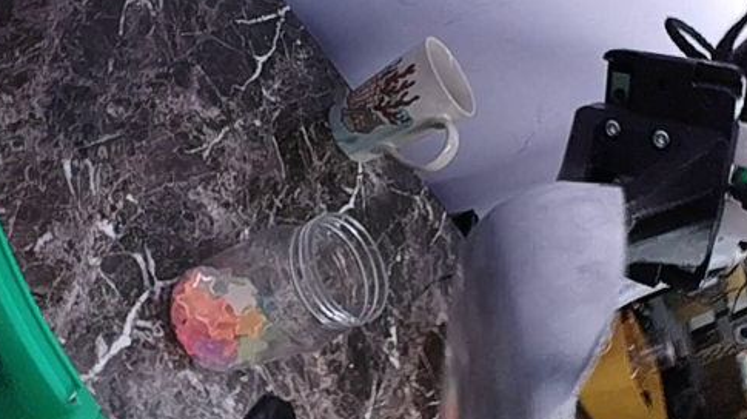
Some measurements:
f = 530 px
**Question:** Toward which side of the photo does the mug have to be moved to sit in line with the gripper?
**Answer:** left

**Question:** How should the gripper move laterally to back off from the jar: to the right or to the left?
**Answer:** right

**Question:** The jar won't move. To reach it, does the mug go up or down in the image?
**Answer:** down

**Question:** With respect to the mug, where is the jar in depth from the camera: farther or closer?
**Answer:** closer

